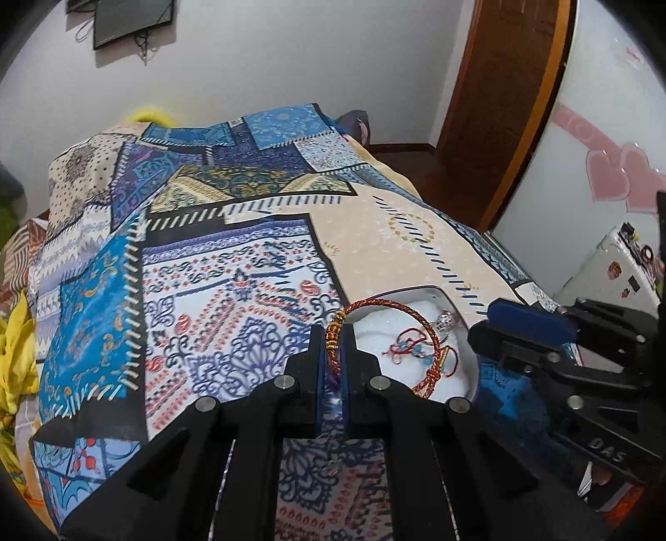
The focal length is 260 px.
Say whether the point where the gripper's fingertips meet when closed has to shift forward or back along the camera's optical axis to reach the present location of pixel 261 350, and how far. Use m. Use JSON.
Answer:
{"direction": "forward", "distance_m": 0.037}

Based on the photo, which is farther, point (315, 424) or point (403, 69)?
point (403, 69)

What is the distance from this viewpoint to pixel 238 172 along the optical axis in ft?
0.905

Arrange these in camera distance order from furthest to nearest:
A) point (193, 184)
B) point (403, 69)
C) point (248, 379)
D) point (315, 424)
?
1. point (403, 69)
2. point (193, 184)
3. point (248, 379)
4. point (315, 424)

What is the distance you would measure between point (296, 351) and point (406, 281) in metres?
0.113

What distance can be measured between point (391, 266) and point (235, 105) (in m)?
1.307

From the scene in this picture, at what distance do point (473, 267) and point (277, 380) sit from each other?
0.232 meters

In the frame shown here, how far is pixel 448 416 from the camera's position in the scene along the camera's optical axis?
6.0 cm

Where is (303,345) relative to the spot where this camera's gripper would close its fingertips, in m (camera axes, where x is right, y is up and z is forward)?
(-0.021, -0.020, 0.044)

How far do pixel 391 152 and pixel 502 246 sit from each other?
47.00 inches

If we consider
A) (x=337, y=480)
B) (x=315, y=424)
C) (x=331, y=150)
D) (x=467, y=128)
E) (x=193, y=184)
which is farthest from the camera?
(x=467, y=128)

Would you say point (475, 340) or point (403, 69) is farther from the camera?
point (403, 69)

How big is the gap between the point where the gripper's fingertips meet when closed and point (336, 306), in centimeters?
7.2

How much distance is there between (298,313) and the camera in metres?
0.193

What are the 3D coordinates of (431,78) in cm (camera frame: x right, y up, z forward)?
(73.0, 141.7, 142.5)

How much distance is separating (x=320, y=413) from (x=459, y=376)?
10.8 cm

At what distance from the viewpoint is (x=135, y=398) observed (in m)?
0.113

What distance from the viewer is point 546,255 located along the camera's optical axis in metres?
0.854

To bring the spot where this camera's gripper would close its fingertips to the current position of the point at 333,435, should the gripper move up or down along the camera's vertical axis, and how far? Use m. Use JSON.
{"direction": "down", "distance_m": 0.069}

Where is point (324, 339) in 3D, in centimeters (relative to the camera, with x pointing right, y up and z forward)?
(-0.4, -3.3, 11.4)

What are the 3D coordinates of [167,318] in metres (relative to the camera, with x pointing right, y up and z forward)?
(-0.132, -0.040, 0.169)

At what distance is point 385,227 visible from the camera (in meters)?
0.271

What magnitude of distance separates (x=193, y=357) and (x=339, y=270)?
0.462ft

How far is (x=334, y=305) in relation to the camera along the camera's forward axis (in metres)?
0.203

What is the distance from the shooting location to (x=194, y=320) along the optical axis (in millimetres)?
171

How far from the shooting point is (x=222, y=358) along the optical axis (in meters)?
0.158

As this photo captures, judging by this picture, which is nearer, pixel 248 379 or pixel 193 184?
pixel 248 379
